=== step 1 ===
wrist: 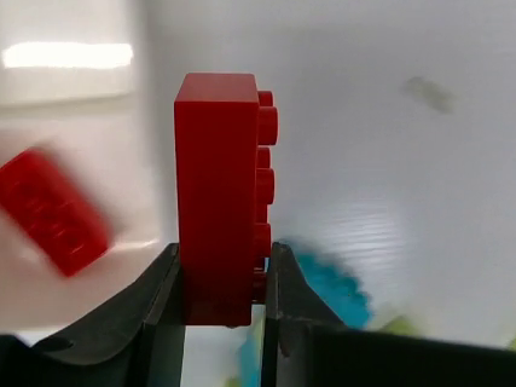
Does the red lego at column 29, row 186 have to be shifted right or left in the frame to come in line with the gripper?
right
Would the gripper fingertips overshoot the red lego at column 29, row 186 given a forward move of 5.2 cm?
No.
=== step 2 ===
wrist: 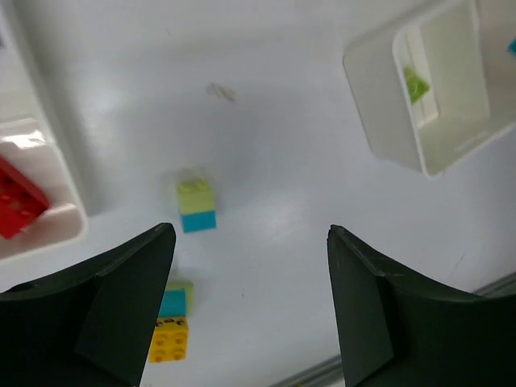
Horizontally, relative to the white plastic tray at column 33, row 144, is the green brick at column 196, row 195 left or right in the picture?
right
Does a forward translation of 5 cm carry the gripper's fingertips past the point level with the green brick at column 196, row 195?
No.
